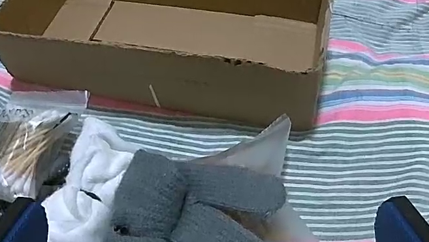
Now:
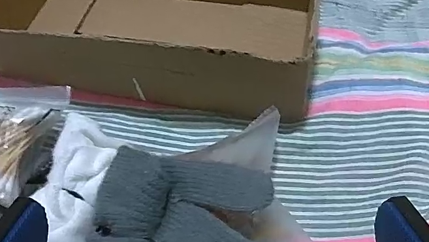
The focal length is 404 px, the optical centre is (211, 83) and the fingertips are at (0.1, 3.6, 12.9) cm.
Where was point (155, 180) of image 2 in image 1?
[173, 182]
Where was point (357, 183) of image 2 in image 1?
[363, 189]
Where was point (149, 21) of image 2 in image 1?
[164, 29]
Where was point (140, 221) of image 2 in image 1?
[157, 221]
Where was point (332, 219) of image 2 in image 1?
[340, 223]
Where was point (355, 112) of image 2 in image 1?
[362, 121]
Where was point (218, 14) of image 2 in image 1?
[231, 25]
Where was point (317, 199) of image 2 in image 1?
[326, 203]
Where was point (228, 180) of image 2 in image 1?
[241, 184]
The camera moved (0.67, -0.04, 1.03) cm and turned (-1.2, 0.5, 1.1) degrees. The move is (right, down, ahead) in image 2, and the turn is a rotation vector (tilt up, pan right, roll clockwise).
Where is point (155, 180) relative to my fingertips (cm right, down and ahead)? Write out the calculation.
Same point in image 1: (173, 182)
Lens distortion: small
Corrected for the turn = (173, 182) rotated by (1.2, -0.5, -1.1) degrees = (171, 174)
Parallax in x = 171 − 155 = 16 px
Pixels from centre = 171 − 211 = -40 px
Depth = (focal length × move right − pixels from centre × move ahead) / parallax = (404 × 0.67 − (-40) × 1.03) / 16 = (270.68 − (-41.2)) / 16 = 311.88 / 16 = 19.5 cm
Right of the camera ≈ -2.8 cm
Down from the camera ≈ 4.8 cm
From the fingertips = (right, down, depth) − fingertips = (-2.8, 4.8, 19.5) − (0.1, 3.6, 12.9) = (-2.9, 1.2, 6.6) cm
Would the fingertips close on that exact spot? no
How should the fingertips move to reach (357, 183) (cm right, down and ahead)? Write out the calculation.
Same point in image 1: (363, 189)
Lens distortion: too large to triangulate
Estimated depth ≈ 23.3 cm
Right of the camera ≈ 9.1 cm
Down from the camera ≈ 6.2 cm
From the fingertips = (right, down, depth) − fingertips = (9.1, 6.2, 23.3) − (0.1, 3.6, 12.9) = (9.0, 2.6, 10.4) cm
Would the fingertips close on that exact spot? no
